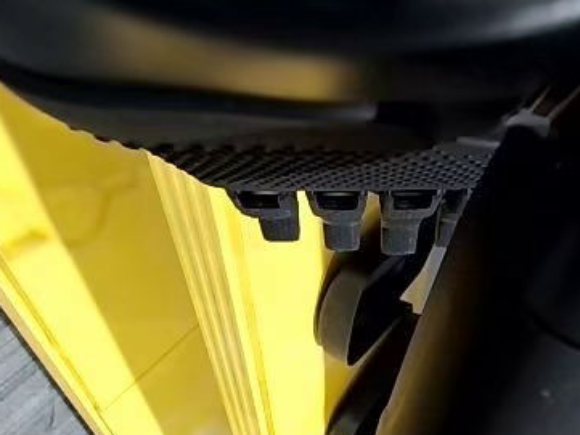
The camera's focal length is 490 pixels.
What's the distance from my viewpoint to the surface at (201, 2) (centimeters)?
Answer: 5.7 cm
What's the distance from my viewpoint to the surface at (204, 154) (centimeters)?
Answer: 8.6 cm
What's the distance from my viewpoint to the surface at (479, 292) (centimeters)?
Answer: 5.5 cm
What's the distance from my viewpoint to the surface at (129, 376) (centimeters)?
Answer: 91.9 cm
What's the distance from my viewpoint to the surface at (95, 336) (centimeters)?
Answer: 83.0 cm
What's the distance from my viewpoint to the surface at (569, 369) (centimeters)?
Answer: 5.0 cm
